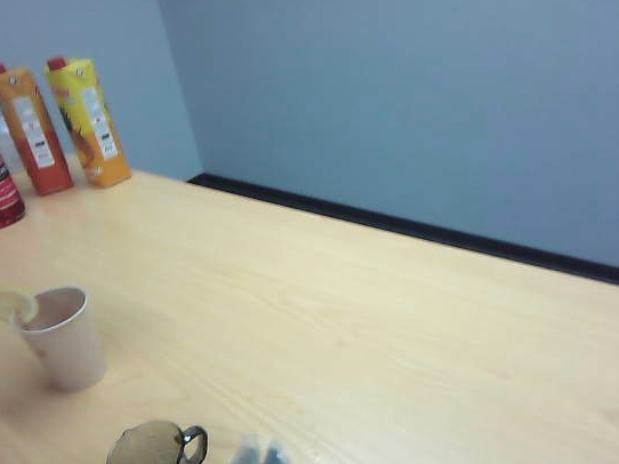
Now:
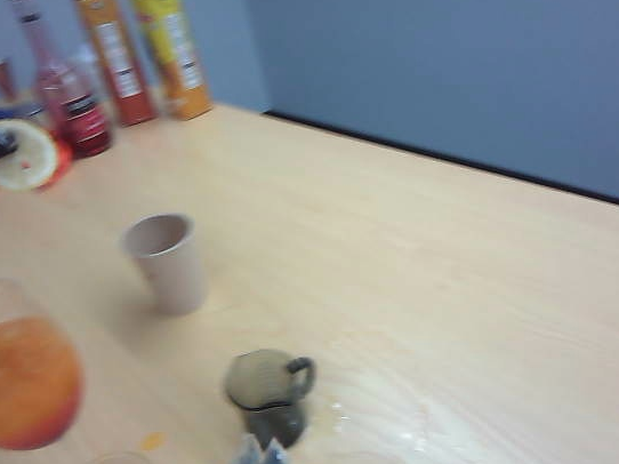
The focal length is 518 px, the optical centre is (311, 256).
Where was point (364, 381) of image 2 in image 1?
[260, 445]
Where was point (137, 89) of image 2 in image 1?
[53, 160]
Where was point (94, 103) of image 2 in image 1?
[5, 175]
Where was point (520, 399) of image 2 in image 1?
[407, 452]
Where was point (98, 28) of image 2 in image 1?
[15, 101]
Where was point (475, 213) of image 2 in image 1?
[375, 271]
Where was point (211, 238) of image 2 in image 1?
[118, 307]
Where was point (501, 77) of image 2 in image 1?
[418, 140]
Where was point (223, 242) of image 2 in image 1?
[129, 311]
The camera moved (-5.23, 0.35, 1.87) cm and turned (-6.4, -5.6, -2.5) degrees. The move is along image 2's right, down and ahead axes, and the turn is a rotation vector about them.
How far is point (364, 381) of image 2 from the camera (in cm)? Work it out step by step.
Same point in image 1: (260, 445)
Lens distortion: small
With the camera's turn undone = (260, 445) rotated by (6.4, 5.6, 2.5) degrees = (305, 380)
Parallax in x = 305 - 364 = -59 px
Pixels from centre = 305 - 311 = -6 px
Depth = (focal length * move right - pixels from centre * move ahead) / parallax = (518 * (-5.23) - (-6) * 1.87) / (-59) = (-2709.14 - (-11.22)) / (-59) = -2697.92 / (-59) = 45.7 cm
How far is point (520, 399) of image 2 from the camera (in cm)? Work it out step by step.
Same point in image 1: (407, 452)
Lens distortion: small
With the camera's turn undone = (407, 452) rotated by (6.4, 5.6, 2.5) degrees = (449, 397)
Parallax in x = 449 - 520 = -71 px
Pixels from centre = 449 - 311 = 138 px
Depth = (focal length * move right - pixels from centre * move ahead) / parallax = (518 * (-5.23) - 138 * 1.87) / (-71) = (-2709.14 - 258.06) / (-71) = -2967.2 / (-71) = 41.8 cm
